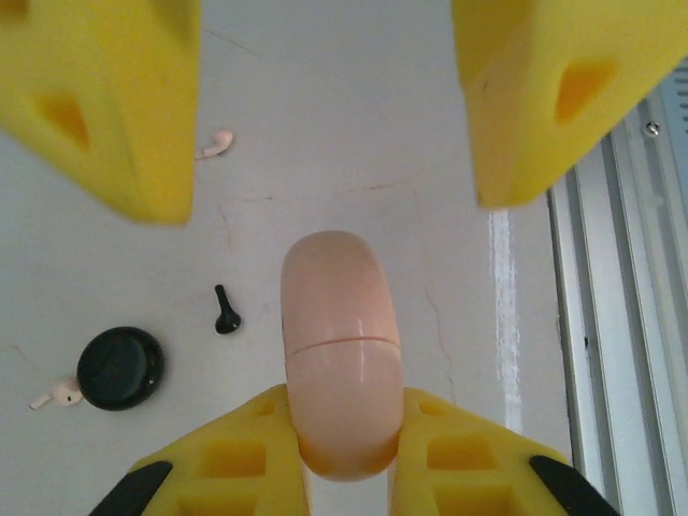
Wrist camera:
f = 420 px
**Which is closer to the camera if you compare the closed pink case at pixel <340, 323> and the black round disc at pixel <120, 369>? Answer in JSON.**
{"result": "closed pink case"}

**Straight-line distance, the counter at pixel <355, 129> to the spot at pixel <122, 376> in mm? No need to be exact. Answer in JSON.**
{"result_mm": 224}

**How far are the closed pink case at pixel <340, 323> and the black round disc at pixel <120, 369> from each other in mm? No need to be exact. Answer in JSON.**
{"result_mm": 232}

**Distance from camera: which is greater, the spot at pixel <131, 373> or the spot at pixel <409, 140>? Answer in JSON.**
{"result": "spot at pixel <409, 140>"}

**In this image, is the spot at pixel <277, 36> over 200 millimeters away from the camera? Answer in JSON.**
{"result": true}

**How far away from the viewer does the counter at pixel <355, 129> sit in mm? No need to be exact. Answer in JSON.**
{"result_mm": 310}

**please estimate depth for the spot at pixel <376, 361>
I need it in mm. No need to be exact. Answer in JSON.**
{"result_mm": 64}

